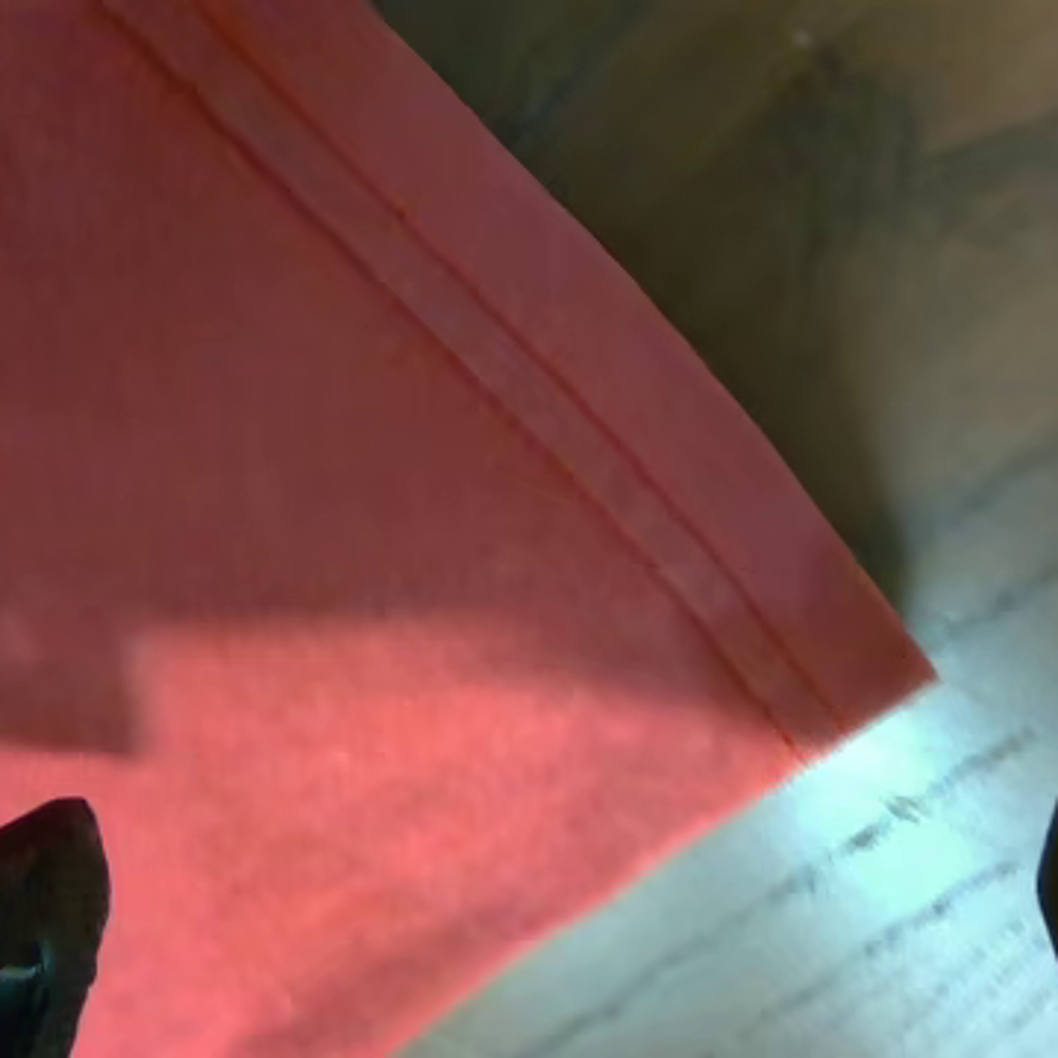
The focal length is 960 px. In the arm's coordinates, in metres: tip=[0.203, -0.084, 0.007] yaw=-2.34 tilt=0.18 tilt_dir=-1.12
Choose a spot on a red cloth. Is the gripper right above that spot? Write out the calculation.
Red cloth: at (210, 498)
Where the gripper would land: (552, 765)
Error right in the picture ~ -0.038 m
Error up in the picture ~ 0.035 m
Picture right, in the arm's axes = (cos(yaw), sin(yaw)) = (cos(-2.34), sin(-2.34)) = (-0.696, -0.718)
Picture up, in the arm's axes = (-sin(yaw), cos(yaw)) = (0.718, -0.696)
Move = error right * picture right + error up * picture up = -0.038 * (-0.696, -0.718) + 0.035 * (0.718, -0.696) = (0.052, 0.003) m
New position = tip + move = (0.203, -0.084) + (0.052, 0.003) = (0.255, -0.081) m
Length of the move = sqrt(0.052**2 + 0.003**2) = 0.052 m
Lined up (within 0.02 m)? 0.052 >= 0.02, so no
